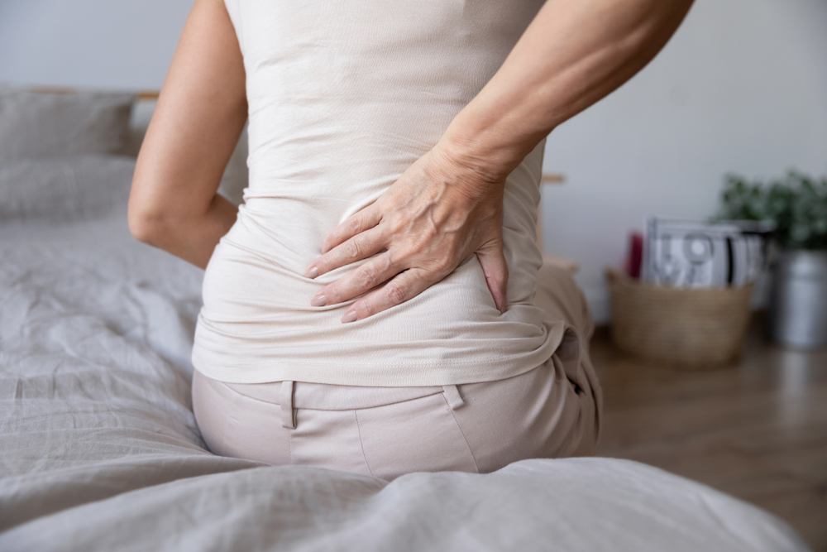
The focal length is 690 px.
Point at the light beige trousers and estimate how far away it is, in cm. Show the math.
Location: (418, 412)
Opposite edges: (206, 439), (599, 389)
Size in the image = sqrt((599 - 206)^2 + (439 - 389)^2) = 396 px
True size: about 38.0 cm
Depth = focal length * true size / size in the image = 690 * 38.0 / 396 = 66.2 cm
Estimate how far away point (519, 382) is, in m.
0.654
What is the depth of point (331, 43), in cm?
68.6
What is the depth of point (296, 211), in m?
0.700
